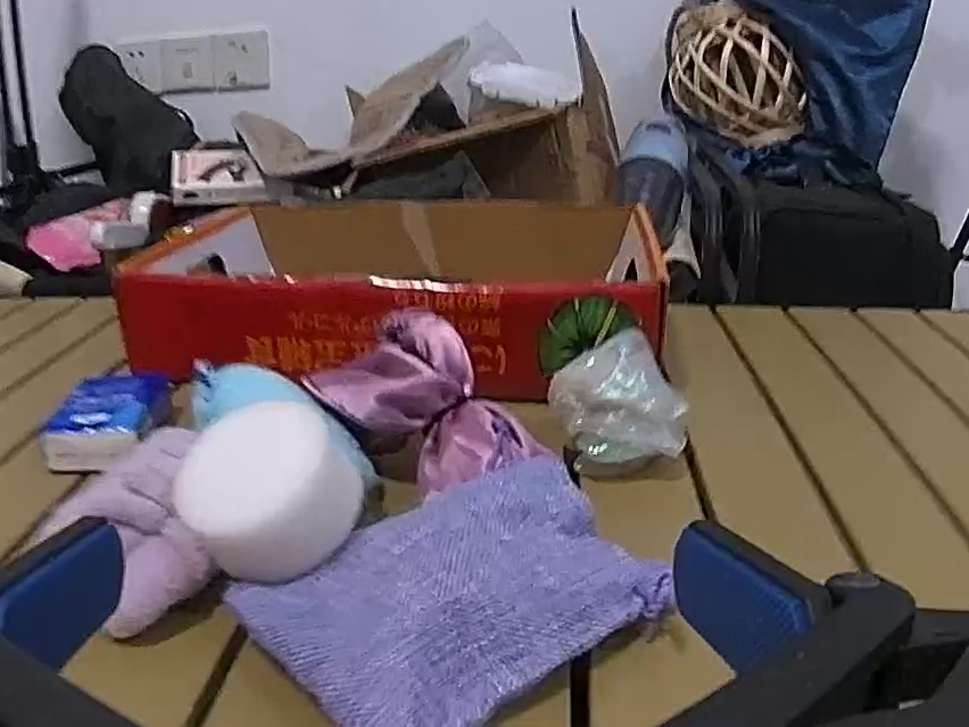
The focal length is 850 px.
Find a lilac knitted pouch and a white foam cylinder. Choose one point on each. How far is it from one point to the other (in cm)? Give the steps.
Lilac knitted pouch: pixel (457, 603), depth ≈ 25.1 cm
White foam cylinder: pixel (270, 489), depth ≈ 26.5 cm
Offset in the image plane ≈ 6.8 cm
Depth offset = 26.5 − 25.1 = 1.4 cm
Distance = √(offset in the image plane² + depth offset²) = √(6.8² + 1.4²) = 6.9 cm
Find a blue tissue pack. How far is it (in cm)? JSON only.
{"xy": [104, 415], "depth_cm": 41.4}
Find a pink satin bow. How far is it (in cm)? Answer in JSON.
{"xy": [423, 399], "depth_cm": 36.8}
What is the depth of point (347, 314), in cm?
48.3
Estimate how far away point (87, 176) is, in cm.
120.9
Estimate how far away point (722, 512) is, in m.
0.352
